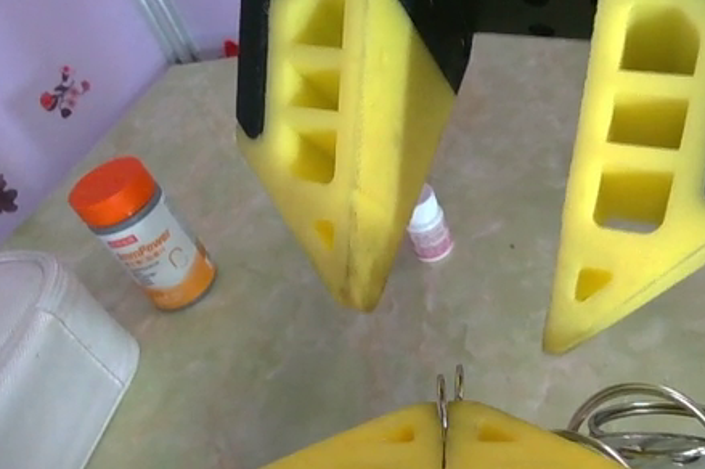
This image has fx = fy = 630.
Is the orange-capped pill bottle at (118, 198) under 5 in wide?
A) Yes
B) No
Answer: A
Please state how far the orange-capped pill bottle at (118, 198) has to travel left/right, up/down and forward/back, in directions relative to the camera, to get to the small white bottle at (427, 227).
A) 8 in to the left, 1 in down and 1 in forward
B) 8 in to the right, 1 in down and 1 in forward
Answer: B
